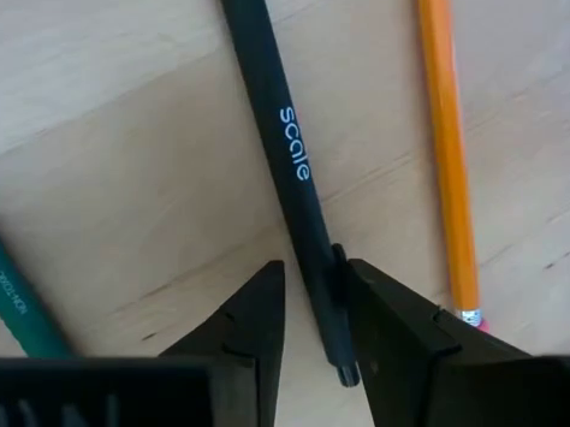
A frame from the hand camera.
Q: If the green crayon were slid sideways to the farther side edge of the photo, which edge would it reach, left or right?
A: right
Q: If the camera pans right, does the green crayon leave the frame earlier or later than whatever is at the centre right now?
A: earlier
